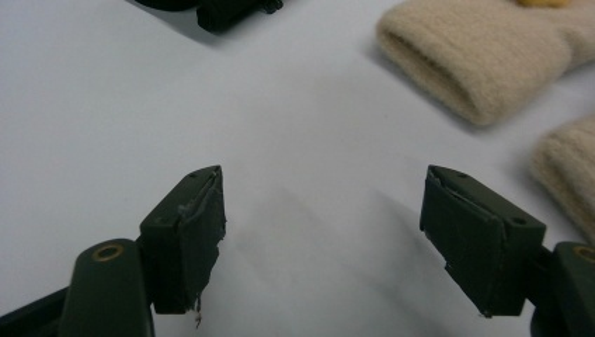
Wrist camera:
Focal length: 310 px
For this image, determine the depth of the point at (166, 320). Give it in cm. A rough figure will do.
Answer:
9 centimeters.
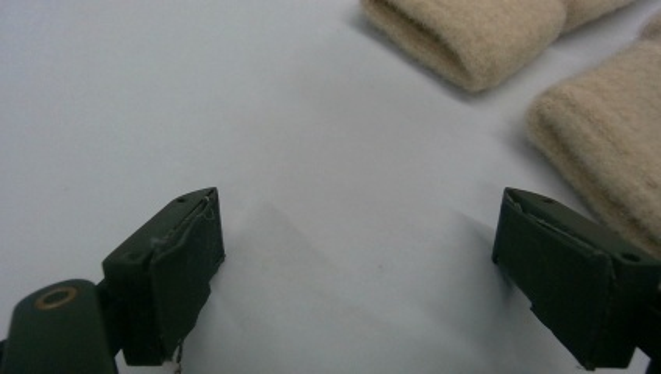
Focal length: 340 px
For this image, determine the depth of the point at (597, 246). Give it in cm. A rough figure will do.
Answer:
6 centimeters.
